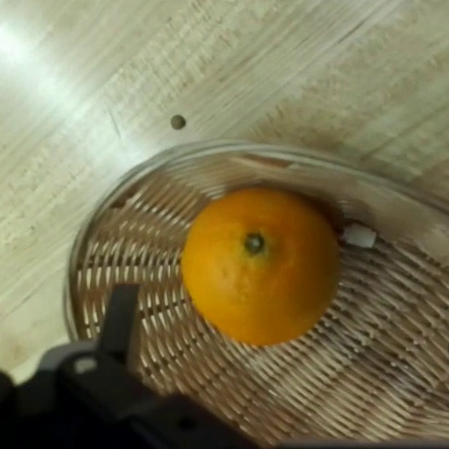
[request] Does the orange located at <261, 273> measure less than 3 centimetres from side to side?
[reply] No
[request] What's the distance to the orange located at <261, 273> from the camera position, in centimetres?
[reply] Measured from the camera, the orange located at <261, 273> is 19.2 centimetres away.
